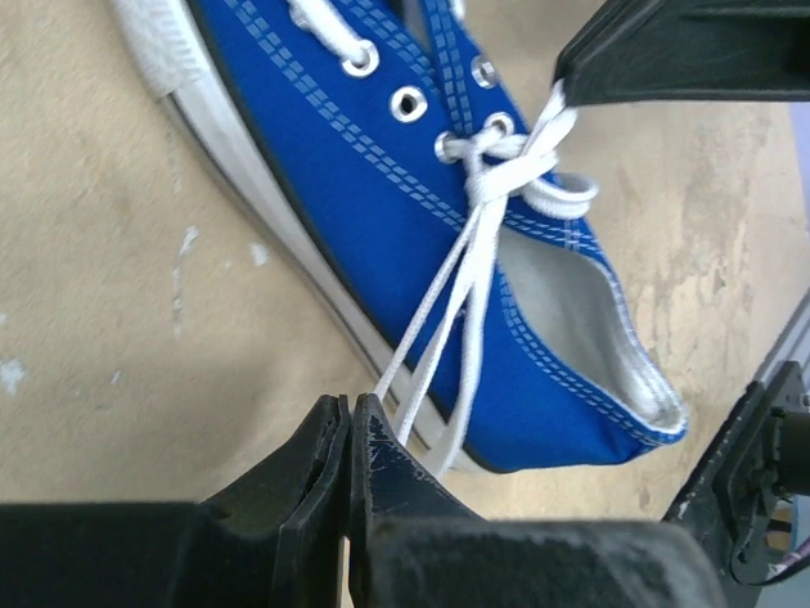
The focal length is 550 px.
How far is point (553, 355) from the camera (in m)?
0.176
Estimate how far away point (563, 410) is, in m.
0.173
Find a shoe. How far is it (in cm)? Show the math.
Position in the image: (340, 102)
Edge pixels: (312, 279), (562, 101)
Span in pixels = √((562 − 312)² + (279 − 101)²) = 307 px
Actual span ≈ 8.9 cm
Depth = focal length × actual span ÷ span in pixels = 550 × 8.9 ÷ 307 = 15.9 cm
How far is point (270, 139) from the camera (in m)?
0.140
